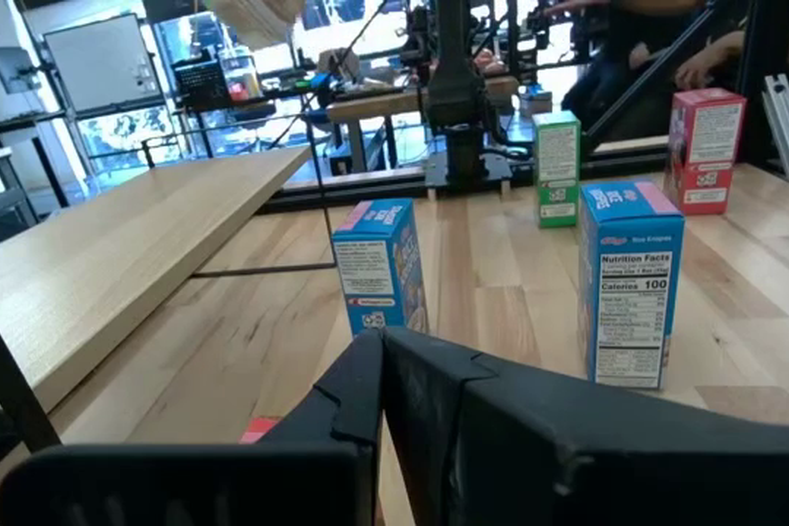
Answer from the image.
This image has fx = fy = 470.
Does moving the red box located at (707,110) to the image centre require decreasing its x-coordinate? Yes
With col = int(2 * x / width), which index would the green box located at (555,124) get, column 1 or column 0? Column 1
